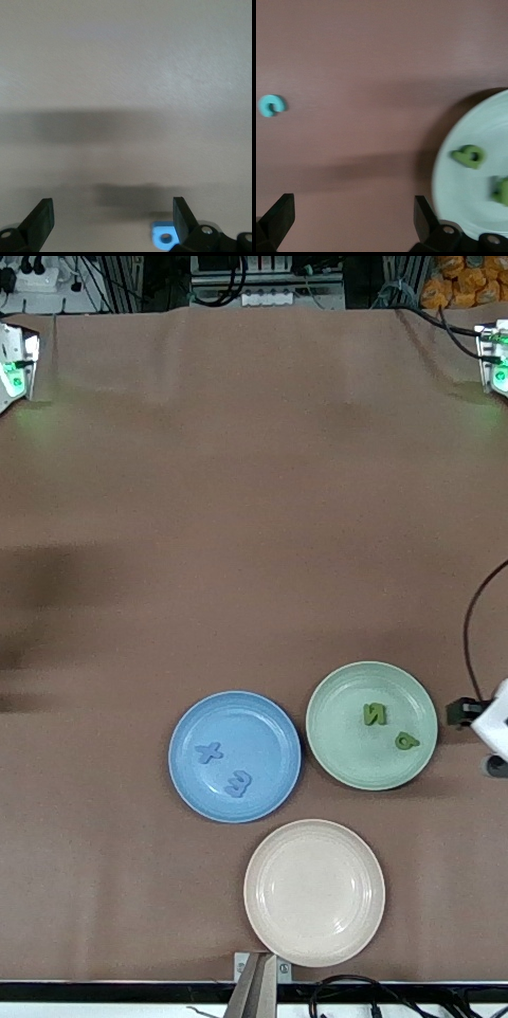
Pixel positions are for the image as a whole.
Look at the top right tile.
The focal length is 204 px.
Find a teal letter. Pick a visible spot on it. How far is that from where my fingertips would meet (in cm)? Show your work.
Where the fingertips would meet: pixel (354, 205), depth ≈ 16.4 cm
Teal letter: pixel (271, 105), depth ≈ 22.5 cm
Ahead = object depth - fingertip depth = 22.5 - 16.4 = 6.1 cm
Right of the fingertips ≈ -9.6 cm
Down from the fingertips ≈ -8.8 cm
Distance = sqrt(ahead^2 + right^2 + down^2) = sqrt(6.1^2 + (-9.6)^2 + (-8.8)^2) = 14.4 cm
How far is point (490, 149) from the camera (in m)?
0.230
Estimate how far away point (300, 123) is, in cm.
22.9
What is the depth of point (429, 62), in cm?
21.7
